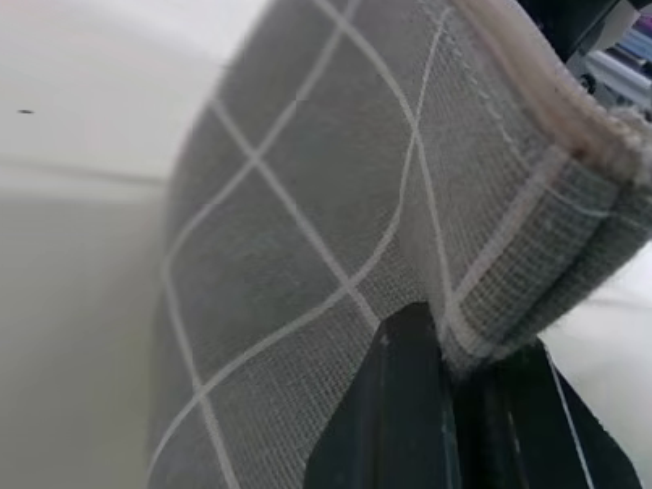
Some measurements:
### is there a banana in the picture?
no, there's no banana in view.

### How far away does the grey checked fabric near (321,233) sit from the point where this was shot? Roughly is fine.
~5 inches

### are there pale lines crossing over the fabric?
yes, there are

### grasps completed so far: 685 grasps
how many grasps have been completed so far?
685 grasps have been completed so far.

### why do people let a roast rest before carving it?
resting helps the meat hold on to its juices when it's cut.

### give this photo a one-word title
plaid

